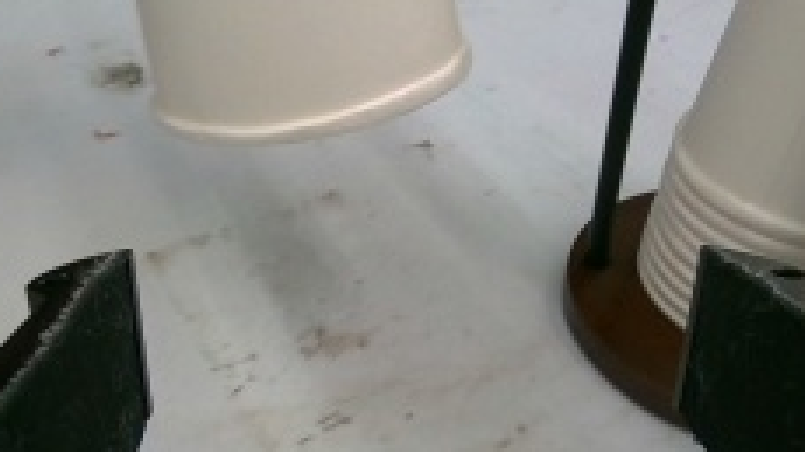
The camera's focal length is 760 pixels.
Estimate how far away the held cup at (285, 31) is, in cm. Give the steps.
True size ≈ 6.7 cm
Endpoints: (145, 31), (460, 31)
Size in the image = 460 − 145 = 315 px
Depth = focal length × true size / size in the image = 760 × 6.7 / 315 = 16.2 cm
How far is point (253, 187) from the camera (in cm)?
29.2
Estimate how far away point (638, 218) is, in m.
0.250
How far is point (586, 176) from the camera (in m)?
0.289
